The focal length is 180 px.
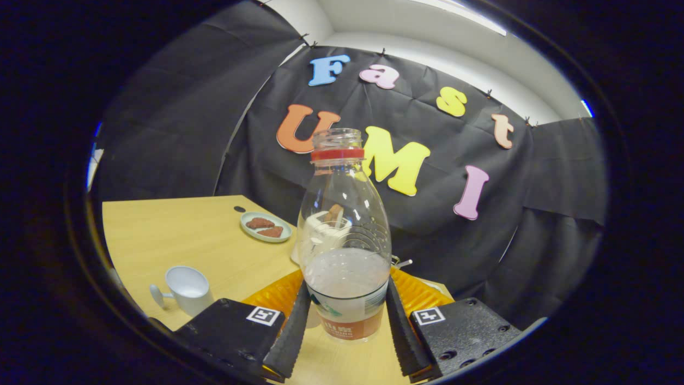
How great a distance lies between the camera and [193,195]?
0.824m

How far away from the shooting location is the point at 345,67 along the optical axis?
904 millimetres

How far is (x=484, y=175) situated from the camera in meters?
0.709

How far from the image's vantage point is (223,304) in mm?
60

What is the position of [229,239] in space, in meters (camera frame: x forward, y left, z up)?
(0.476, 0.364, -0.170)

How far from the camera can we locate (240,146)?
37.42 inches

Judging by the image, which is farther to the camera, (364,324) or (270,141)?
(270,141)

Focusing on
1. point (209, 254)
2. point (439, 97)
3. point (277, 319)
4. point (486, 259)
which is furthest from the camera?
point (439, 97)

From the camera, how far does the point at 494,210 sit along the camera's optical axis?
2.265ft

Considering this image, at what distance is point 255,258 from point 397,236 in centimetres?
60.7

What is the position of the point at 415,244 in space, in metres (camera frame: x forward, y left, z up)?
(0.762, -0.345, -0.280)

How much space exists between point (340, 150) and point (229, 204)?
0.815m

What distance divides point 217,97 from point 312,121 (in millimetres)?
657

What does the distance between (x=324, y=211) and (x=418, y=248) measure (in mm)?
818

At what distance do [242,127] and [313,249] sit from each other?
1180mm

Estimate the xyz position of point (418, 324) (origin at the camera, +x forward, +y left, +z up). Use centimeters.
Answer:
(5.2, -3.4, -6.7)

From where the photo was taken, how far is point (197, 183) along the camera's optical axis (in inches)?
32.57

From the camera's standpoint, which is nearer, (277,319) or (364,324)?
(277,319)

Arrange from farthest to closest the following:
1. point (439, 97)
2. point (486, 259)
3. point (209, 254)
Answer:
point (439, 97) → point (486, 259) → point (209, 254)

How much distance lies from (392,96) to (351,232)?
1018 millimetres

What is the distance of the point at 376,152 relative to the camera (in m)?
0.821

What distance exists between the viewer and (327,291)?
9.0 cm

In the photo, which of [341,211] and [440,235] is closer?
[341,211]
